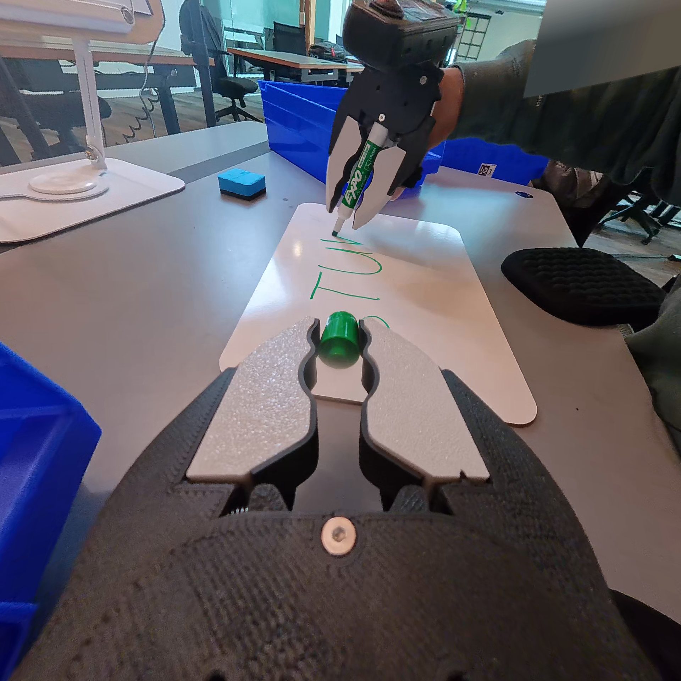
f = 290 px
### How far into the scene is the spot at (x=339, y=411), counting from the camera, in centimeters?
about 18.7 cm

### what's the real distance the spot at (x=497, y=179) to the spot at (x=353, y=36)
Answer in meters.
about 0.620 m

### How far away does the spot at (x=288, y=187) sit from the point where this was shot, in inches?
about 17.7 in

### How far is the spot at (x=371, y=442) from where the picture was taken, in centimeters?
about 7.1 cm

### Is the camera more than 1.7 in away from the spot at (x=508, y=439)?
yes

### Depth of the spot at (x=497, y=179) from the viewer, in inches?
about 26.2 in

